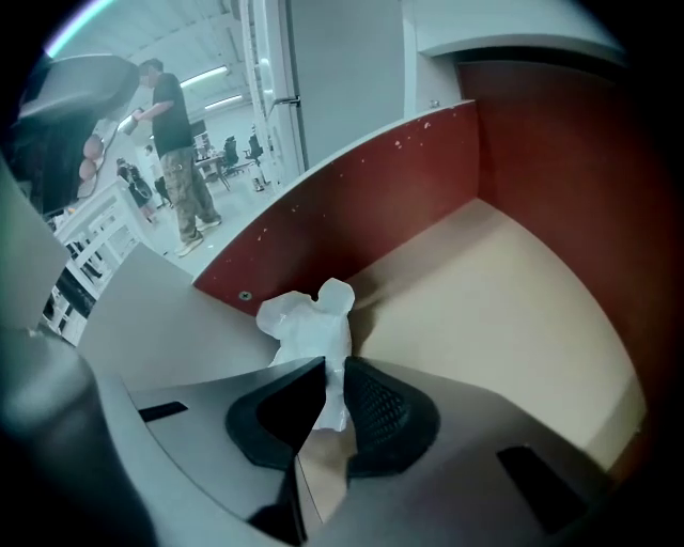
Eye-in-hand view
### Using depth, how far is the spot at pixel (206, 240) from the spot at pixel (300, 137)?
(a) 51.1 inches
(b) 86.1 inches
a

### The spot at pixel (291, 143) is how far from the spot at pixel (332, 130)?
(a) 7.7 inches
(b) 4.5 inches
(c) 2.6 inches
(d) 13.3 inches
b

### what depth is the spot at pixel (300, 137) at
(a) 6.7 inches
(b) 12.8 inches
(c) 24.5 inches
b

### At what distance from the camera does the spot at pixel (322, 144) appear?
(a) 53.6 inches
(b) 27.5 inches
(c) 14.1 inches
c

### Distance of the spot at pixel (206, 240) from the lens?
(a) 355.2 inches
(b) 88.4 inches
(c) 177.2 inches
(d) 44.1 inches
d

